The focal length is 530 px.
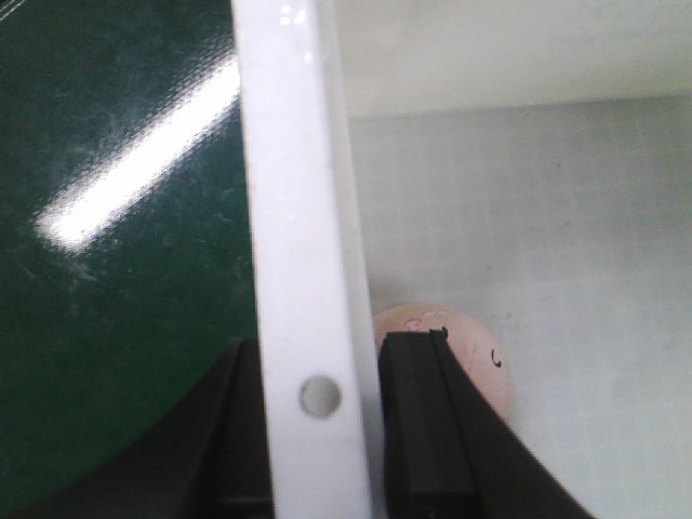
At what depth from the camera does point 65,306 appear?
1.038ft

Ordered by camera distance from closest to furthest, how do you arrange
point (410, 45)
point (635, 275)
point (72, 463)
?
point (410, 45), point (72, 463), point (635, 275)

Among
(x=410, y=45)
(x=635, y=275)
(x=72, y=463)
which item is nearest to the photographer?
(x=410, y=45)

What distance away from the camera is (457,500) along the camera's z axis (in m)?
0.070

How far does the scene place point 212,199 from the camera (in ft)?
1.099

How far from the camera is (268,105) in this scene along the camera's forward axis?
8.6 centimetres

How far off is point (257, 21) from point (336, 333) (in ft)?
0.168

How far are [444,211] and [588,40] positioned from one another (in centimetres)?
12.3

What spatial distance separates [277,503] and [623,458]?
30.6 centimetres

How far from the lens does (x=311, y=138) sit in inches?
3.34

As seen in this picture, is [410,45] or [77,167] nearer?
[410,45]

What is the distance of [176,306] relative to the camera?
0.319 metres

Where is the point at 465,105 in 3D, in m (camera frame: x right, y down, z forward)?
(0.077, -0.078, 0.319)

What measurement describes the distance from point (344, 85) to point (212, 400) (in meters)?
0.182

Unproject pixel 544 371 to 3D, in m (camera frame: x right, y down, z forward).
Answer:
(0.122, 0.078, 0.314)

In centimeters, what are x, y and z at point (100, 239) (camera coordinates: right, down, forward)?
(-14.2, 0.1, 32.6)

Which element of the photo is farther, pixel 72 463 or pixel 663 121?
pixel 663 121

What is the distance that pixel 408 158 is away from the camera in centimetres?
32.5

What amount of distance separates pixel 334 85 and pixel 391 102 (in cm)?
22.0

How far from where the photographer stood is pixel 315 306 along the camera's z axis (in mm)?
81

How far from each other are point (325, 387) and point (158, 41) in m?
0.337

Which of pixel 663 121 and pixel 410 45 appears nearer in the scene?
pixel 410 45

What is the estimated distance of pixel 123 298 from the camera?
31.9 cm
